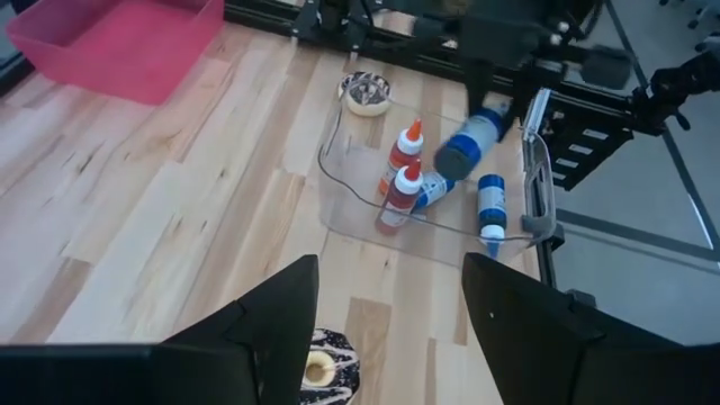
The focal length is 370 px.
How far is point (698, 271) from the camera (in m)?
1.67
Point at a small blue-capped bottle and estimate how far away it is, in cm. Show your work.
Location: (491, 183)
Opposite edges: (478, 216), (506, 216)
Apparent size = 506 - 478 = 28 px
Actual size ≈ 3.4 cm
Distance from the camera = focal length · actual size / apparent size = 370 · 3.4 / 28 = 44.9 cm
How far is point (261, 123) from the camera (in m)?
0.52
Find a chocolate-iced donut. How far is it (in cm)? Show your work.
Location: (368, 96)
Opposite edges: (338, 93), (389, 93)
Apparent size = 389 - 338 = 51 px
Actual size ≈ 8.0 cm
Distance from the camera = focal length · actual size / apparent size = 370 · 8.0 / 51 = 58.0 cm
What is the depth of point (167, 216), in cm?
41.4
